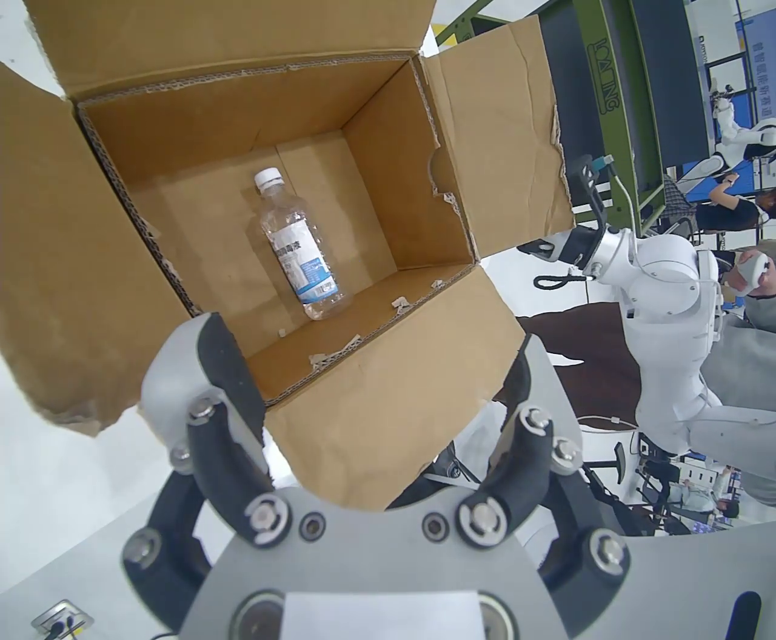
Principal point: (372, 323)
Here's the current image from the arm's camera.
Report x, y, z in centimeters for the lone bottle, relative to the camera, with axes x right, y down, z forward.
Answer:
-9.6, -7.3, 34.1
